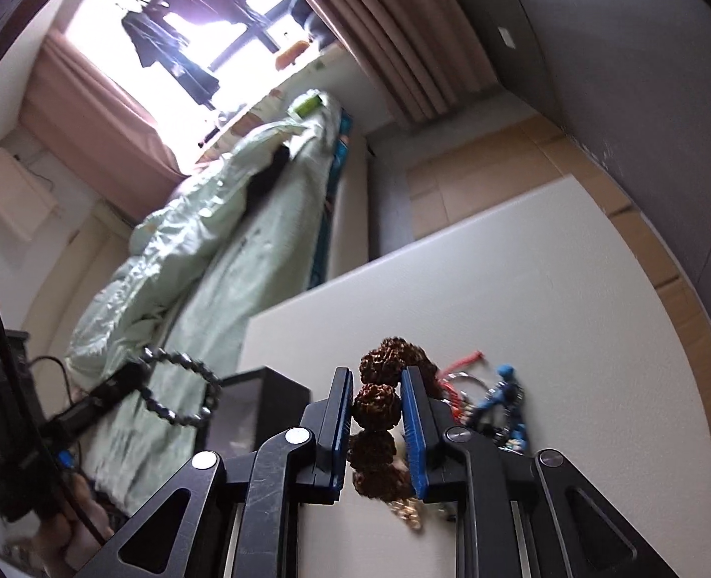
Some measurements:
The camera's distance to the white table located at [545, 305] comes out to seven inches.
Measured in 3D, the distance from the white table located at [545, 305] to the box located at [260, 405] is nine inches.
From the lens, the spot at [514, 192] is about thirty-three inches away.
